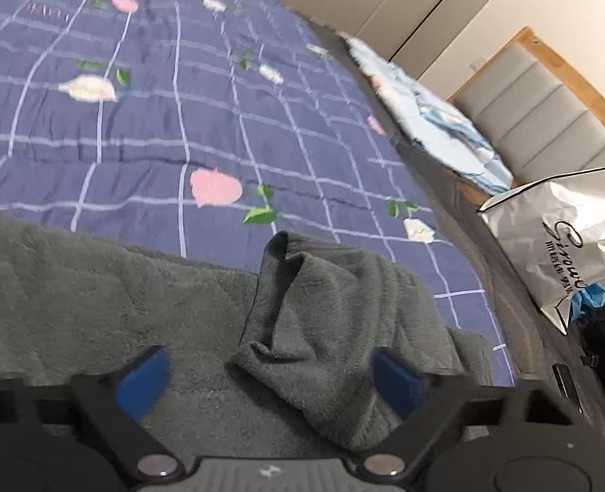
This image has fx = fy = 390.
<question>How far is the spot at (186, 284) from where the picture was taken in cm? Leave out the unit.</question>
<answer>17.7</answer>
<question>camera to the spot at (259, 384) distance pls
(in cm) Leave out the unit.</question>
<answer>17.6</answer>
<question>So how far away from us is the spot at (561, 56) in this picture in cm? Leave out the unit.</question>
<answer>125.3</answer>
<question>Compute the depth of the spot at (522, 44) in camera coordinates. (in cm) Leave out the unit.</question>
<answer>134.9</answer>
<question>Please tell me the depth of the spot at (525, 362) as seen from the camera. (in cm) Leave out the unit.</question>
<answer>50.2</answer>
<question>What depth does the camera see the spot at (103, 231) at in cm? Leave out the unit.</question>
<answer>20.3</answer>
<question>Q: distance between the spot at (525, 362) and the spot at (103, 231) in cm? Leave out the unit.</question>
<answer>57.7</answer>
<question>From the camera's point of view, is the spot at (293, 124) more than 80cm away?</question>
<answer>No.</answer>
